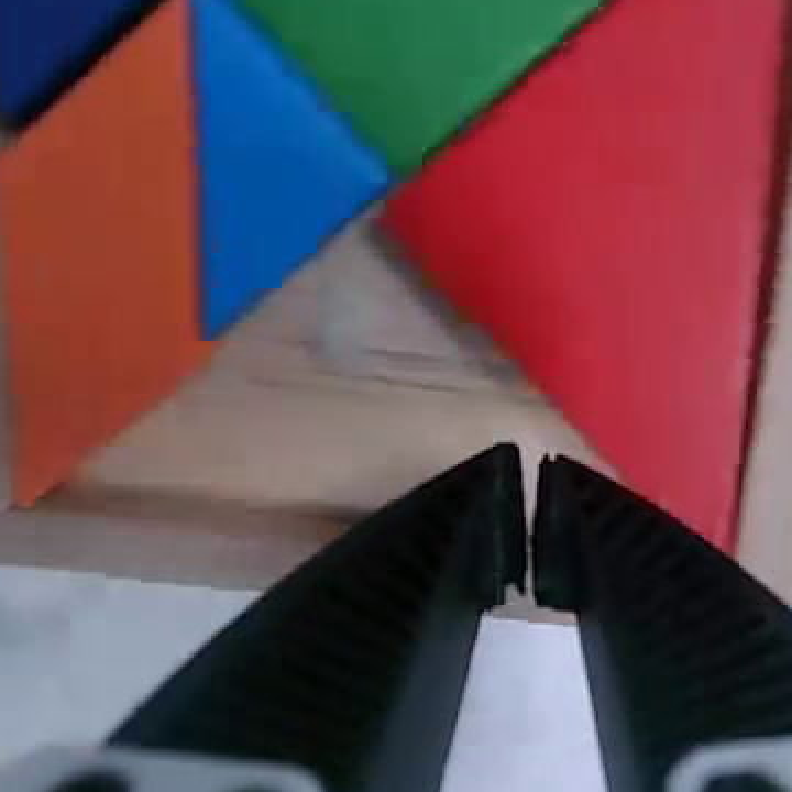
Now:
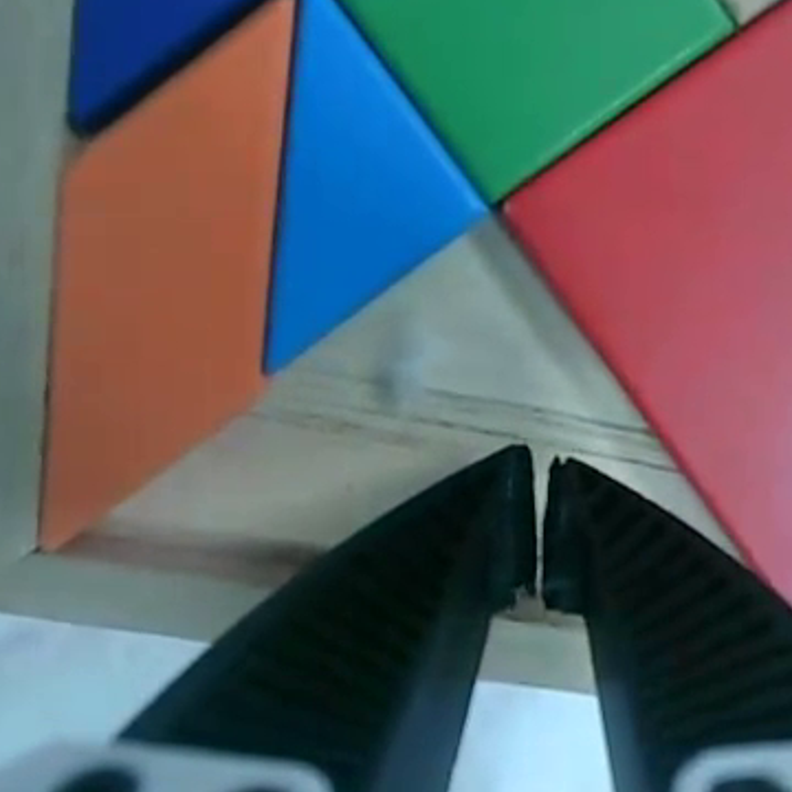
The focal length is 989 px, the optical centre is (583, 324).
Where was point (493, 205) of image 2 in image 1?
moved
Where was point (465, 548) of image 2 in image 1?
on the gripper
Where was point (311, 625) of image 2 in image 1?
on the gripper
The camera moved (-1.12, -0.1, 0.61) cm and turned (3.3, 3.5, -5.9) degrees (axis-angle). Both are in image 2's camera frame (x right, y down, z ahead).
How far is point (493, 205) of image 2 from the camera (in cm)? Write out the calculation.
In image 1: it moved, so can't triangulate
Depth: about 13.3 cm
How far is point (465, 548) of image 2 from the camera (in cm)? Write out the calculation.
In image 1: it moves with the camera, so can't triangulate
Depth: about 11.1 cm
